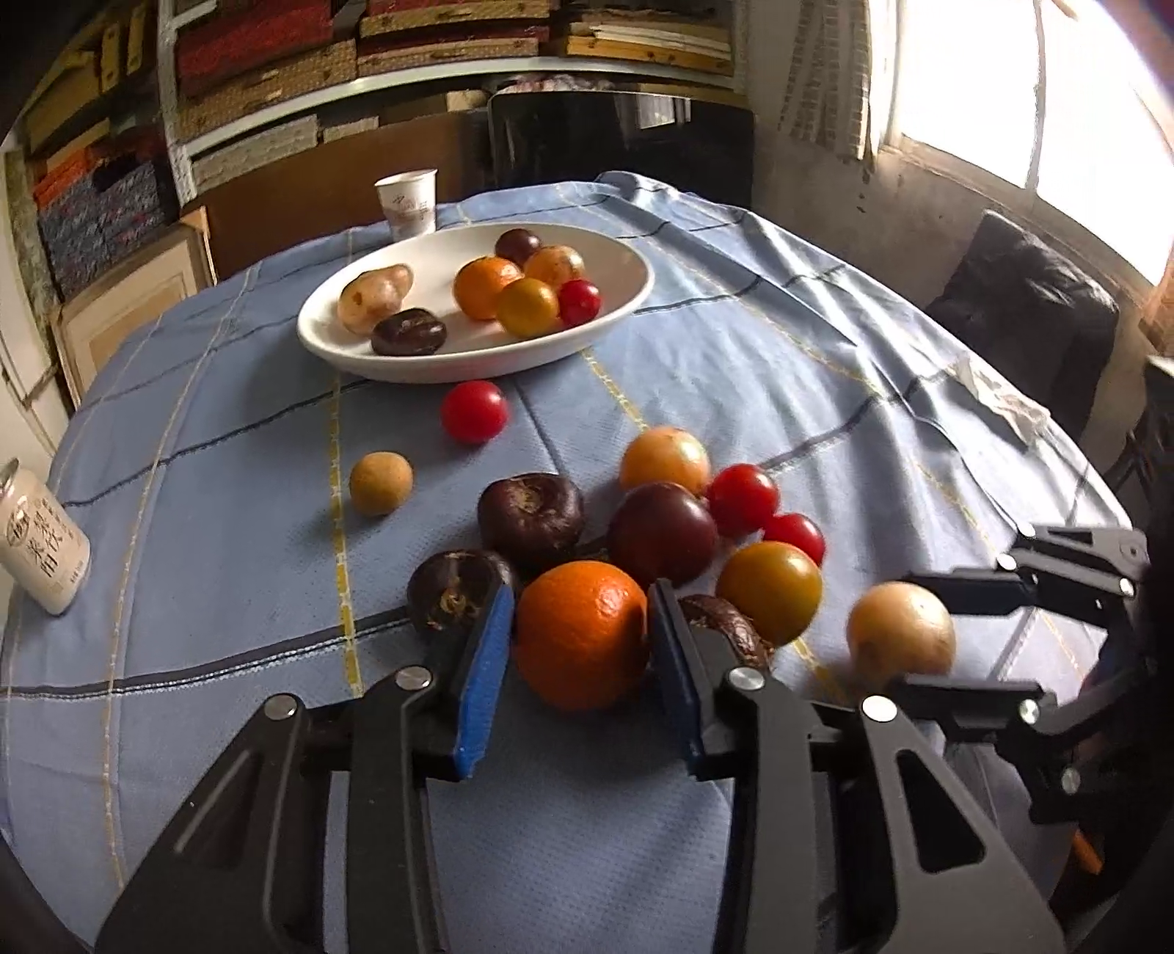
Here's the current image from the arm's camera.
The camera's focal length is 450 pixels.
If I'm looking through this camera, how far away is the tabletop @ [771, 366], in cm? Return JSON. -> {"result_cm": 27.5}
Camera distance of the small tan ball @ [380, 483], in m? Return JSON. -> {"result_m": 0.178}
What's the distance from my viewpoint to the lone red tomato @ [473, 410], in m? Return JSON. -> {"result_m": 0.204}
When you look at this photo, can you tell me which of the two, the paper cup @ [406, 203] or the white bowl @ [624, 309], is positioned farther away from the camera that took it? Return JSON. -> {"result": "paper cup"}
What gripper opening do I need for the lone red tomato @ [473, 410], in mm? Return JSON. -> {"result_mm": 32}
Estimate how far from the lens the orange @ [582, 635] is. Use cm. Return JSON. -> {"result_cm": 11.3}
